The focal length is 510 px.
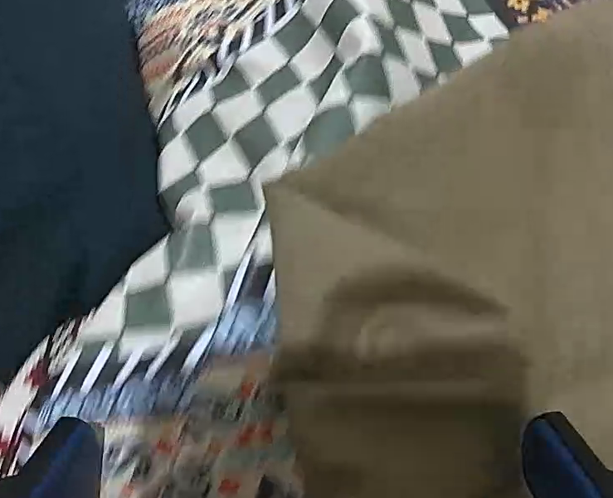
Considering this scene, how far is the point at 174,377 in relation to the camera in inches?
4.53

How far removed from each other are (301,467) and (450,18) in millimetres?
153

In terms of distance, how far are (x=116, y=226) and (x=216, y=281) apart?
46 mm

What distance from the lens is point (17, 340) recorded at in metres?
0.162

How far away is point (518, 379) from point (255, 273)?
0.227 feet

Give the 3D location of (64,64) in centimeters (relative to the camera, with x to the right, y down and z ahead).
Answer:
(-10.1, -7.9, 18.7)

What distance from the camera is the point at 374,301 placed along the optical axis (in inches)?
4.18

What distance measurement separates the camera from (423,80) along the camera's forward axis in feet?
0.474

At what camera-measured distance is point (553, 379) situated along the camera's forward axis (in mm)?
107

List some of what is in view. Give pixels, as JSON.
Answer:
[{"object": "pants", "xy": [541, 259]}]

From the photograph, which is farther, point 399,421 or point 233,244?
point 233,244

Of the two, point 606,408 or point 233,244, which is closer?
point 606,408

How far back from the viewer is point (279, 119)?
14.8cm

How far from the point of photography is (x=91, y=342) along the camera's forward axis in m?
0.130

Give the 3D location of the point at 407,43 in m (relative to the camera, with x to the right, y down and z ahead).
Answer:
(0.031, -0.063, 0.145)

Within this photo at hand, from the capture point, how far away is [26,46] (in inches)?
7.61

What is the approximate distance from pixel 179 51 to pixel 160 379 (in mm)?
127

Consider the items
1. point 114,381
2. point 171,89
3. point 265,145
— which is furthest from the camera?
point 171,89
